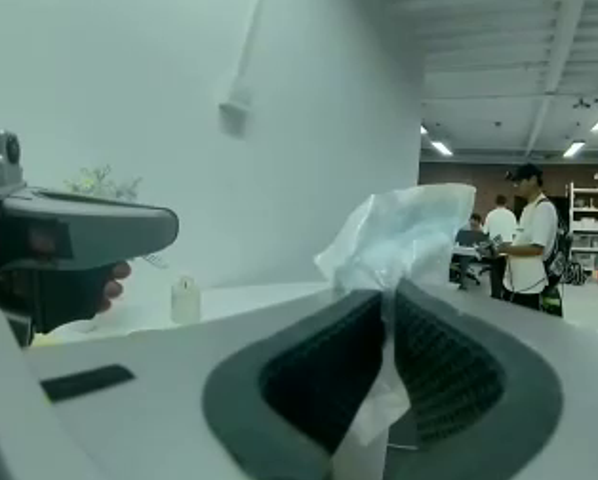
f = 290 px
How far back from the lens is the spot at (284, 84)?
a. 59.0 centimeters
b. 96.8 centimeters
b. 96.8 centimeters
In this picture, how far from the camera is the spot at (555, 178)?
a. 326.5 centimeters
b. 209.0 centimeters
a. 326.5 centimeters
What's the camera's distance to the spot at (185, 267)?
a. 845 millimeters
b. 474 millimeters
a. 845 millimeters
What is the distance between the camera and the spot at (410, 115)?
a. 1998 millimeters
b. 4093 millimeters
a. 1998 millimeters
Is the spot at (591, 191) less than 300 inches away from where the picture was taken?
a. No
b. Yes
b. Yes
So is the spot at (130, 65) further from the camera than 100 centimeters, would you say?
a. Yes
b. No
b. No
